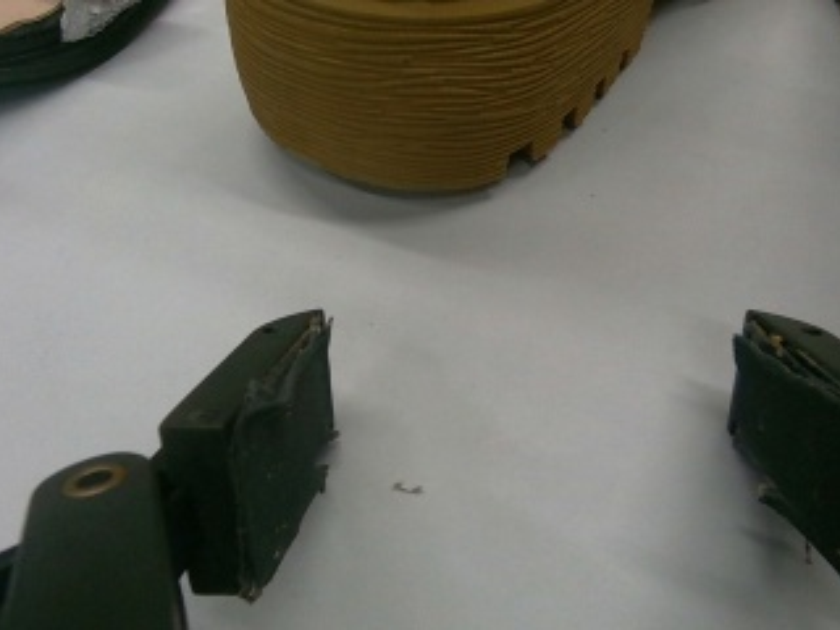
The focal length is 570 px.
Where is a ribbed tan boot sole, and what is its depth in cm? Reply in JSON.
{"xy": [408, 90], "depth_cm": 11.5}
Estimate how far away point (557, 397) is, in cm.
11.0
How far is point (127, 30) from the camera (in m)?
0.18
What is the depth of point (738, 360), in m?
0.09
